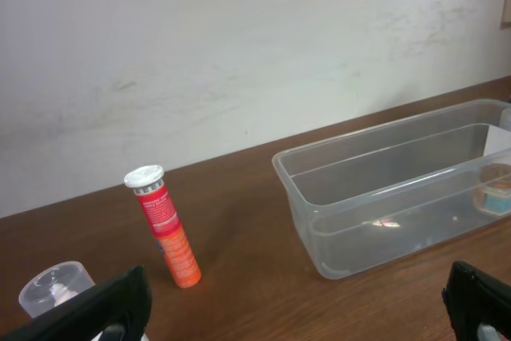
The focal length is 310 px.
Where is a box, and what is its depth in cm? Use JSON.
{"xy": [401, 208], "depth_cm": 29.3}
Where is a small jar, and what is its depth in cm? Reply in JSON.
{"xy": [499, 189], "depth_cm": 33.3}
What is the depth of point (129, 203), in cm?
52.1
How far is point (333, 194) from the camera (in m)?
0.406
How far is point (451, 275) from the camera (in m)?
0.093
